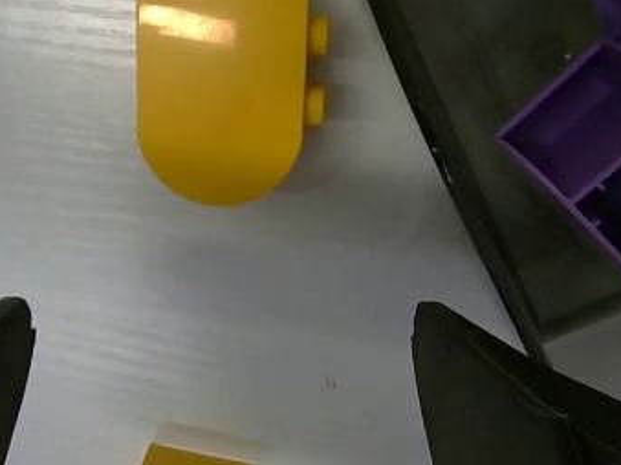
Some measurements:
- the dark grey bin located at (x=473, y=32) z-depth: 19 cm
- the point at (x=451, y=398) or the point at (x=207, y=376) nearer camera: the point at (x=451, y=398)
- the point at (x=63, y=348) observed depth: 21 cm
